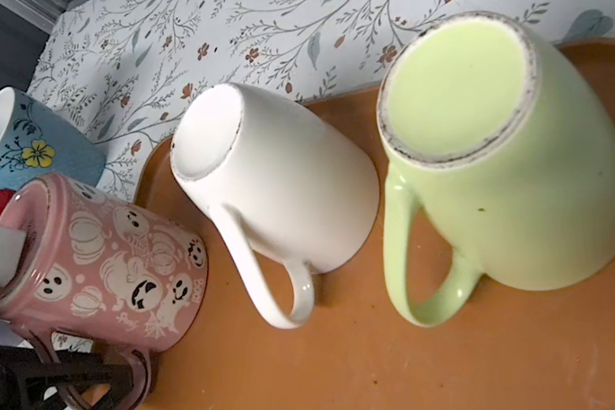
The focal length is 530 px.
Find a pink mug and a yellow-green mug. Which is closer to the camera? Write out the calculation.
Pink mug: at (110, 280), depth ≈ 32.1 cm
Yellow-green mug: at (498, 132), depth ≈ 16.2 cm
Compare the depths: 16.2 < 32.1
Closer: yellow-green mug
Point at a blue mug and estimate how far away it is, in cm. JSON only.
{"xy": [26, 142], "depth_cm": 46.1}
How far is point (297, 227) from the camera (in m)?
0.273
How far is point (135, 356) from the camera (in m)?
0.354
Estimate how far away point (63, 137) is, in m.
0.492
